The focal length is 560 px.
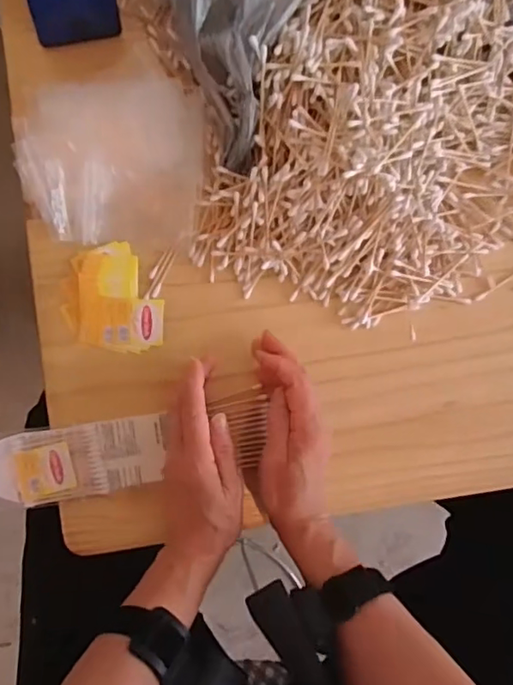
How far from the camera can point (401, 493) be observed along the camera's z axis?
52.2cm

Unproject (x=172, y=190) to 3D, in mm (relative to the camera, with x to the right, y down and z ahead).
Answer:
(-70, -123, 461)

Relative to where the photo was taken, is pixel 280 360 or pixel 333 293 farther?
pixel 333 293

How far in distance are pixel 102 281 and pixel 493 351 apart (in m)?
0.35

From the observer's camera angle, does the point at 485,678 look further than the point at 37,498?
Yes

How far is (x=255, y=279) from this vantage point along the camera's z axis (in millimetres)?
490

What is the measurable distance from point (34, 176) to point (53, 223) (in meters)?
0.04

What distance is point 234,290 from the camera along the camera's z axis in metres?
0.49

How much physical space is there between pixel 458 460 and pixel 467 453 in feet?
0.03

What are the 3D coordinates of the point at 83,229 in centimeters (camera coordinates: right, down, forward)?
(-14.5, -9.4, 46.5)

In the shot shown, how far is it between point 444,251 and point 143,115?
10.81 inches

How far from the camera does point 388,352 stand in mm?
514

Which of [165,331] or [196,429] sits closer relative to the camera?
[196,429]

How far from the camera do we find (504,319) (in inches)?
20.56

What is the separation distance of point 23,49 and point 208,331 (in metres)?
0.28

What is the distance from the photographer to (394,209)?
472 mm

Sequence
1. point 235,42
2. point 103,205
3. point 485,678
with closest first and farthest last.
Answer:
1. point 235,42
2. point 103,205
3. point 485,678

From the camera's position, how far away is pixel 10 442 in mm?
454

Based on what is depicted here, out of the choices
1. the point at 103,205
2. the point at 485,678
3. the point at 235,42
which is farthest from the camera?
the point at 485,678

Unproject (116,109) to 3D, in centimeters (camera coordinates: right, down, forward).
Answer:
(-11.3, -18.6, 45.1)

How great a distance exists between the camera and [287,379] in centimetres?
44.0

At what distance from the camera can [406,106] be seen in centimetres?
44.8

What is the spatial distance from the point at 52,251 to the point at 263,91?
212 mm
